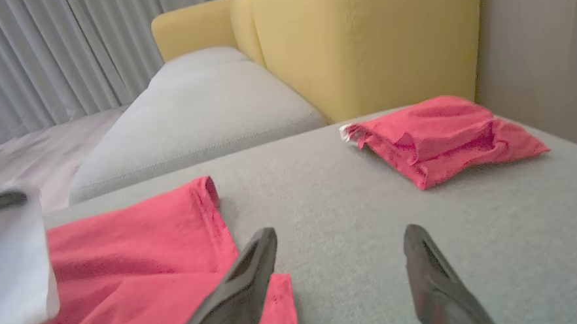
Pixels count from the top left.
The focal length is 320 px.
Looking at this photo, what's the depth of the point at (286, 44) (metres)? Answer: 1.060 m
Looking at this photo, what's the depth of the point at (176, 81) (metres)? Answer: 1.328 m
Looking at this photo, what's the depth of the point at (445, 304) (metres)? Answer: 0.068 m
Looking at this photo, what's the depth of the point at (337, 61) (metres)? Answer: 0.669 m
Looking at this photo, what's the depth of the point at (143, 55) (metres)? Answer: 3.478 m
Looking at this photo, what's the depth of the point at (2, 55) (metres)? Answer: 3.248 m
